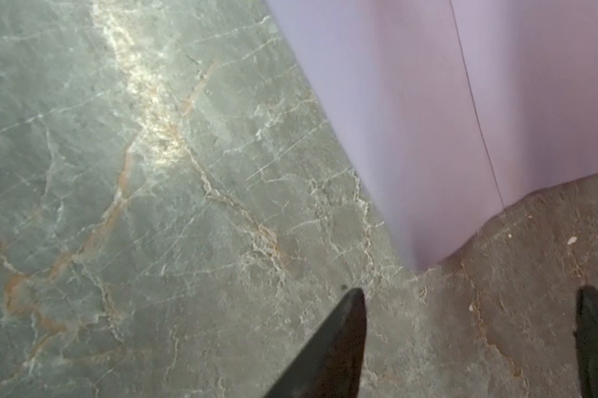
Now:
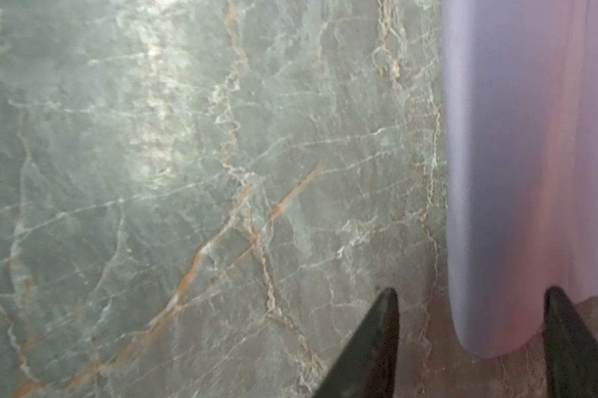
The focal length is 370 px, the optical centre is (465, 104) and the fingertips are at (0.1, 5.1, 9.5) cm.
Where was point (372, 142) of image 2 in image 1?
[260, 31]
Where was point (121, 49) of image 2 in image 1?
out of view
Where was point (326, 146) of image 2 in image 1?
[216, 40]
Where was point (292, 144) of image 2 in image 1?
[183, 43]
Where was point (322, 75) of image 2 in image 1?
out of view
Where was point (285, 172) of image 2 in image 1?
[185, 70]
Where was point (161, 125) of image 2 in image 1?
[54, 43]
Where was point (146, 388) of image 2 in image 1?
[118, 269]
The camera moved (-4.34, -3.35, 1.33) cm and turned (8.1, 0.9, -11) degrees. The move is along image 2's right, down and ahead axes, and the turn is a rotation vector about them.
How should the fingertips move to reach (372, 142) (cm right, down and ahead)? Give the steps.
In image 1: (260, 31)
Lens distortion: small
Without the rotation = (260, 31) rotated by (-8.1, -0.9, 11) degrees = (270, 46)
Parallax in x = 270 - 372 = -102 px
Pixels from centre = 270 - 465 = -195 px
Depth = (focal length · move right - pixels from centre · move ahead) / parallax = (370 · (-4.34) - (-195) · 1.33) / (-102) = (-1605.8 - (-259.35)) / (-102) = -1346.45 / (-102) = 13.2 cm
Right of the camera = (x - centre x) · depth / focal length = (372 - 465) · 13.2 / 370 = -3.3 cm
Down from the camera = (y - centre y) · depth / focal length = (142 - 104) · 13.2 / 370 = 1.4 cm
Offset = (right, down, depth) - fingertips = (-3.3, 1.4, 13.2) - (0.1, 5.1, 9.5) = (-3.4, -3.7, 3.7) cm
Between the fingers? no
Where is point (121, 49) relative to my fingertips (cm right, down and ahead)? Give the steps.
In image 1: out of view, so can't triangulate
Estimated depth ≈ 10.6 cm
Right of the camera = (x - centre x) · depth / focal length = (121 - 465) · 10.6 / 370 = -9.9 cm
Down from the camera = (y - centre y) · depth / focal length = (49 - 104) · 10.6 / 370 = -1.6 cm
Offset = (right, down, depth) - fingertips = (-9.9, -1.6, 10.6) - (0.1, 5.1, 9.5) = (-10.0, -6.7, 1.1) cm
Between the fingers? no
